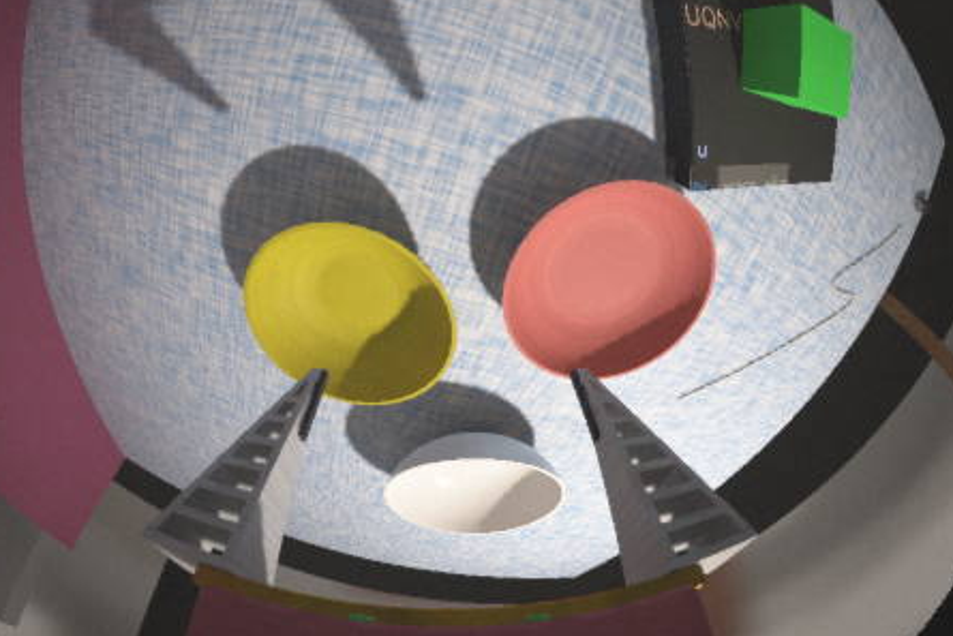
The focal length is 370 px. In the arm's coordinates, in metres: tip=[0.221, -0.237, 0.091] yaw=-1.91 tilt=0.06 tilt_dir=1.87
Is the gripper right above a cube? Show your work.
Cube: at (795, 61)
Spot straight below the gripper: (458, 247)
Error right in the image ≈ 0.159 m
Error up in the image ≈ 0.140 m
Image right, in the arm's axes = (cos(yaw), sin(yaw)) = (cos(-1.91), sin(-1.91)) = (-0.333, -0.943)
Image up, in the arm's axes = (-sin(yaw), cos(yaw)) = (0.943, -0.333)
Move = error right * image right + error up * image up = 0.159 * (-0.333, -0.943) + 0.140 * (0.943, -0.333) = (0.079, -0.197) m
New position = tip + move = (0.221, -0.237) + (0.079, -0.197) = (0.300, -0.434) m
Length of the move = sqrt(0.079^2 + (-0.197)^2) = 0.212 m
Lined up (within 0.02 m)? 0.212 >= 0.02, so no
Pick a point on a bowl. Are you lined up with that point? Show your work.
Bowl: at (350, 311)
Spot straight below the gripper: (458, 247)
Error right in the image ≈ -0.078 m
Error up in the image ≈ -0.052 m
Image right, in the arm's axes = (cos(yaw), sin(yaw)) = (cos(-1.91), sin(-1.91)) = (-0.333, -0.943)
Image up, in the arm's axes = (-sin(yaw), cos(yaw)) = (0.943, -0.333)
Move = error right * image right + error up * image up = -0.078 * (-0.333, -0.943) + (-0.052) * (0.943, -0.333) = (-0.023, 0.091) m
New position = tip + move = (0.221, -0.237) + (-0.023, 0.091) = (0.198, -0.146) m
Length of the move = sqrt((-0.023)^2 + 0.091^2) = 0.094 m
Lined up (within 0.02 m)? 0.094 >= 0.02, so no
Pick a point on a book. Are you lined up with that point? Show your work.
Book: at (709, 20)
Spot straight below the gripper: (458, 247)
Error right in the image ≈ 0.134 m
Error up in the image ≈ 0.156 m
Image right, in the arm's axes = (cos(yaw), sin(yaw)) = (cos(-1.91), sin(-1.91)) = (-0.333, -0.943)
Image up, in the arm's axes = (-sin(yaw), cos(yaw)) = (0.943, -0.333)
Move = error right * image right + error up * image up = 0.134 * (-0.333, -0.943) + 0.156 * (0.943, -0.333) = (0.102, -0.178) m
New position = tip + move = (0.221, -0.237) + (0.102, -0.178) = (0.323, -0.415) m
Length of the move = sqrt(0.102^2 + (-0.178)^2) = 0.205 m
Lined up (within 0.02 m)? 0.205 >= 0.02, so no
